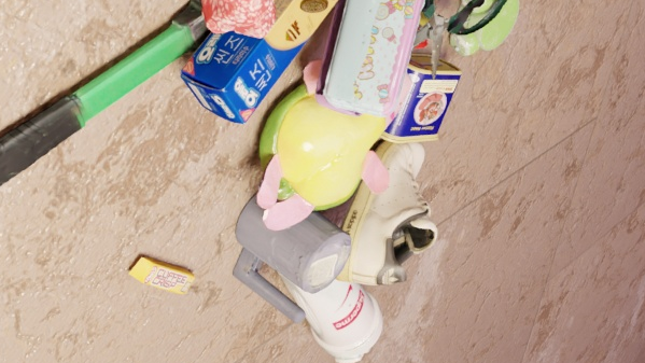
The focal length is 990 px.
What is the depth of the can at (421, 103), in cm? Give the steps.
Edge pixels: (429, 53), (397, 142)
Real span across the line of sight ≈ 11.4 cm
Span in the image = sqrt((429 - 397)^2 + (142 - 53)^2) = 95 px
Depth = focal length * real span / span in the image = 990 * 11.4 / 95 = 118.8 cm
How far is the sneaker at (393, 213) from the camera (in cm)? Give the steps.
Edge pixels: (397, 143), (385, 285)
Real span across the line of sight ≈ 17.1 cm
Span in the image = sqrt((397 - 385)^2 + (285 - 143)^2) = 143 px
Depth = focal length * real span / span in the image = 990 * 17.1 / 143 = 118.4 cm
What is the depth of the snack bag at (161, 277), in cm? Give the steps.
Edge pixels: (131, 266), (192, 284)
Real span across the line of sight ≈ 6.6 cm
Span in the image = sqrt((192 - 131)^2 + (284 - 266)^2) = 64 px
Depth = focal length * real span / span in the image = 990 * 6.6 / 64 = 102.1 cm
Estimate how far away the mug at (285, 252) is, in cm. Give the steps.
Edge pixels: (242, 210), (334, 280)
Real span across the line of sight ≈ 12.9 cm
Span in the image = sqrt((334 - 242)^2 + (280 - 210)^2) = 116 px
Depth = focal length * real span / span in the image = 990 * 12.9 / 116 = 110.1 cm
